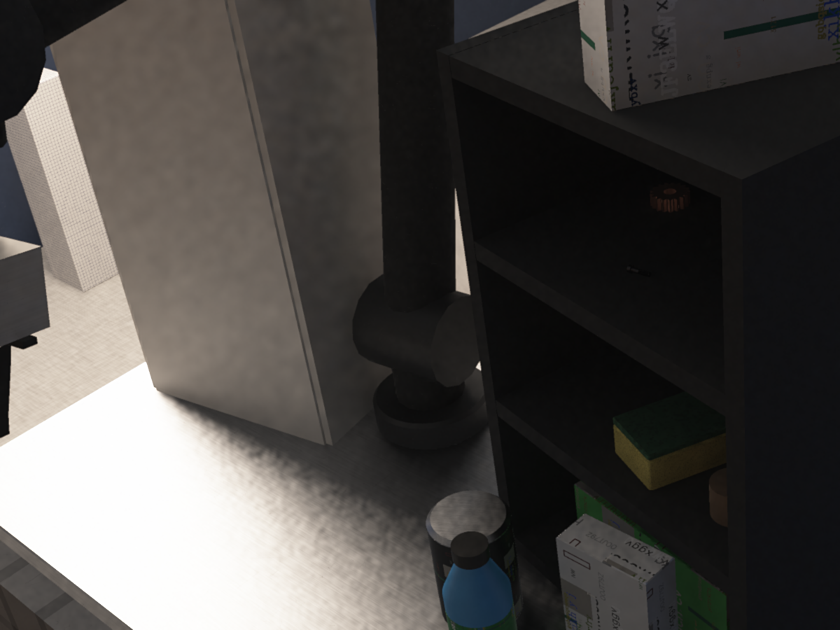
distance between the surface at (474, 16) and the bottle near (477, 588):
427.1 cm
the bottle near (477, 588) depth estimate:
100.1 cm
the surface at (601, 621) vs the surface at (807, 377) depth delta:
16.2 cm
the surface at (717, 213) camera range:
102.5 cm
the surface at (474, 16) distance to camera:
503.8 cm
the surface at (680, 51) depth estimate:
82.0 cm
